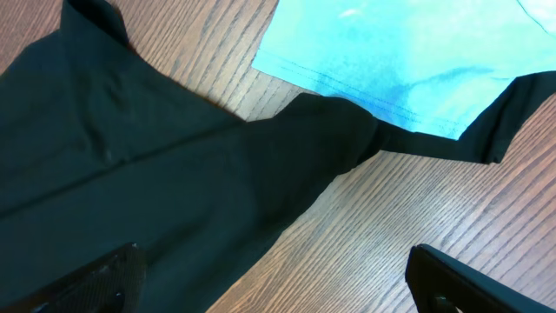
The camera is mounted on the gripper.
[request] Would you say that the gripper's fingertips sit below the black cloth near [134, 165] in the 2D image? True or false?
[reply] True.
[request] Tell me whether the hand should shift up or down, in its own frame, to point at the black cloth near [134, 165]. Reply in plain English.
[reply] You'd move down.
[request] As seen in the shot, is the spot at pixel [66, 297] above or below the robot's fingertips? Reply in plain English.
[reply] In the shot, the spot at pixel [66, 297] is below the robot's fingertips.
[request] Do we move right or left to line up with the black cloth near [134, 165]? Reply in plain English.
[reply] Looks like left.
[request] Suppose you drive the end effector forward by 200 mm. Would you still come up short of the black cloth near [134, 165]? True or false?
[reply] false
